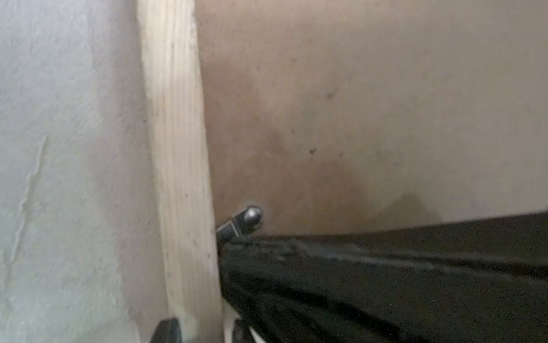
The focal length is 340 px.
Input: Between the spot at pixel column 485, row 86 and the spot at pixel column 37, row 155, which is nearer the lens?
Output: The spot at pixel column 37, row 155
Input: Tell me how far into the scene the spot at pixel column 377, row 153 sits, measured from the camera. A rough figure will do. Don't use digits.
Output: Twelve centimetres
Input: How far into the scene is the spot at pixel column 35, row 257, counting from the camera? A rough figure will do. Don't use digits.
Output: Nine centimetres
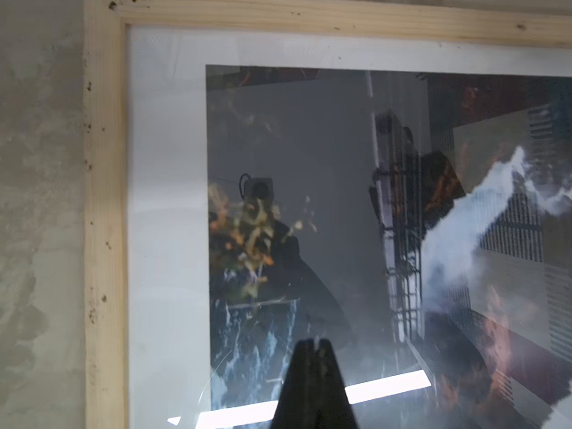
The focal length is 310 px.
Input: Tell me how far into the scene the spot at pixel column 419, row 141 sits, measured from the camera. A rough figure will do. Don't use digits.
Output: Twenty-two centimetres
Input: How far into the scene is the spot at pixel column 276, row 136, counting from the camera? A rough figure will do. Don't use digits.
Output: Twenty-one centimetres
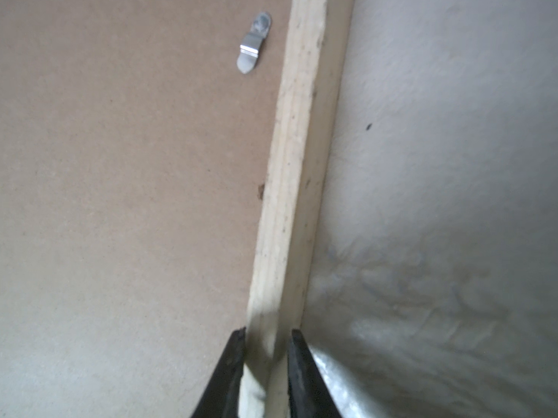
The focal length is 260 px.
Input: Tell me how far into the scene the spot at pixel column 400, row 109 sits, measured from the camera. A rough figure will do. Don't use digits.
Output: Nine centimetres
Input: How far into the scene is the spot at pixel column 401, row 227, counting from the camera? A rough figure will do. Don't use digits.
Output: Nine centimetres
